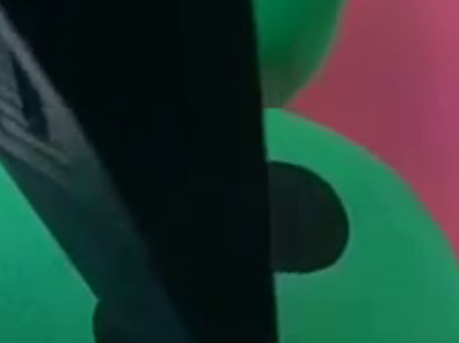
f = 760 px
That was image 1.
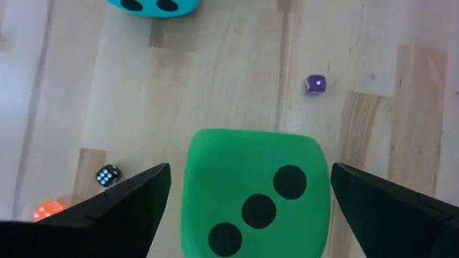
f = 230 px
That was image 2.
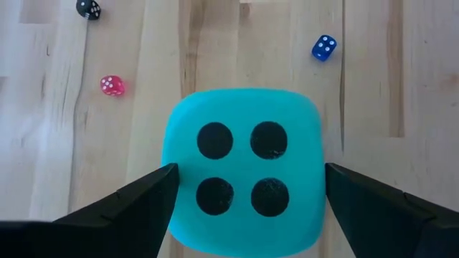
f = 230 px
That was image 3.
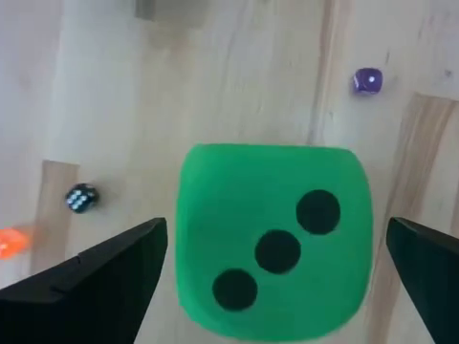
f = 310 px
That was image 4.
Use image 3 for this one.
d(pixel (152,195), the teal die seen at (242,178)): 1.7 inches
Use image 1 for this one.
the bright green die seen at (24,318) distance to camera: 3.1 inches
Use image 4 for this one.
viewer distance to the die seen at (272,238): 4.5 inches
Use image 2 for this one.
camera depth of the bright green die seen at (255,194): 4.5 inches
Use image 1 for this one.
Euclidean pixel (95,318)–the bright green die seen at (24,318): 0.3 inches
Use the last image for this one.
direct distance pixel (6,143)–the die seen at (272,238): 7.2 inches
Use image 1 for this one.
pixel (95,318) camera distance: 3.1 inches
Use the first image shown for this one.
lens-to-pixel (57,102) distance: 1.6 inches
